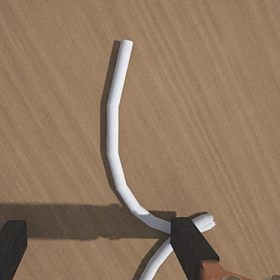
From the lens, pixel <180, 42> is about 143 mm away.
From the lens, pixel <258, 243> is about 169 mm away.
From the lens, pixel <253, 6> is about 146 mm away.
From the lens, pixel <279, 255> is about 172 mm away.
